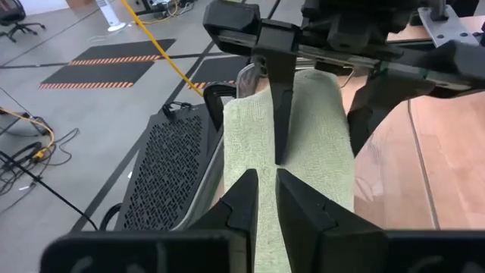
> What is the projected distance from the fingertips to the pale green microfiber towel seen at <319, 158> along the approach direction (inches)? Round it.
2 inches
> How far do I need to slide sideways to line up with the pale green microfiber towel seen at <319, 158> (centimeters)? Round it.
right: 4 centimeters
